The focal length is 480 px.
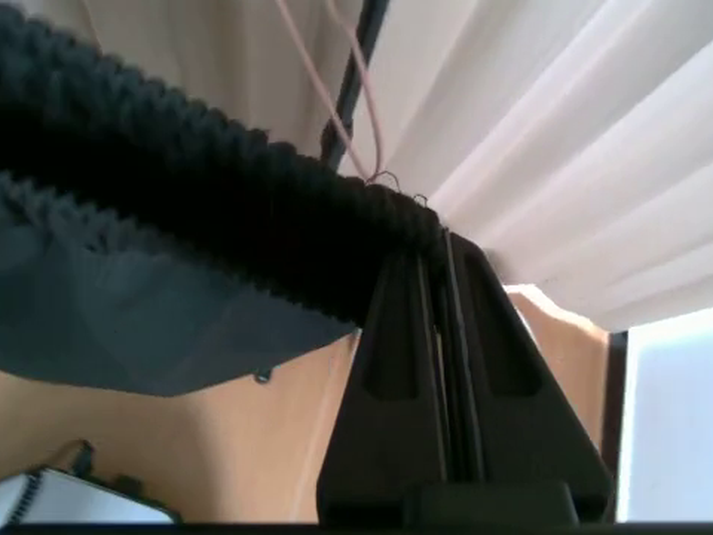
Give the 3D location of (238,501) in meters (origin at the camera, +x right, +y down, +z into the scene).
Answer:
(-0.273, 0.549, 1.161)

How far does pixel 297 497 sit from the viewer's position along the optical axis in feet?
3.889

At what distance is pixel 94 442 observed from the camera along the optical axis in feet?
3.753

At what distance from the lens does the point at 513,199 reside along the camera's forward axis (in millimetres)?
1012

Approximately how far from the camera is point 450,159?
940mm

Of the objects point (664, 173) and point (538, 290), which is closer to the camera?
point (664, 173)

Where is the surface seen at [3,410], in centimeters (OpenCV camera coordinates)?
(-77.2, 31.6, 112.9)

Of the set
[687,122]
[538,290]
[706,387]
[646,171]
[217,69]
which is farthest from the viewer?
[538,290]

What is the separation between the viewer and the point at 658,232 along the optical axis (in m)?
0.961

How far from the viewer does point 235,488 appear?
1.168 metres

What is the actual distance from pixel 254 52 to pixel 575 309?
3.909 ft

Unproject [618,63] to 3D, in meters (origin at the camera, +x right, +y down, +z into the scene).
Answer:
(0.366, -0.286, 0.644)

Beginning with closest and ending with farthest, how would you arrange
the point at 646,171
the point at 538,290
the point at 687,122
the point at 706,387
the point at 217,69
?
the point at 687,122, the point at 646,171, the point at 217,69, the point at 706,387, the point at 538,290

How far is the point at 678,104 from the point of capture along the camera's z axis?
2.169 ft

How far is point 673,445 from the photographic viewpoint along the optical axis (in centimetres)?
115.1

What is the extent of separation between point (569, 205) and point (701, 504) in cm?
74.6

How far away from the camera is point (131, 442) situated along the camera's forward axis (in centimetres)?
115.7

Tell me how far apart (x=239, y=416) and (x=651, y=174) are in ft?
3.430

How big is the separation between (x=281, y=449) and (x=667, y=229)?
101.4 cm

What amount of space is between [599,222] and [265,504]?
1.002 meters

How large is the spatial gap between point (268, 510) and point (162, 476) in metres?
0.254

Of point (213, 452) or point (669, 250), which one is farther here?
point (213, 452)

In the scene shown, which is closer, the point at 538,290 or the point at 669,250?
the point at 669,250
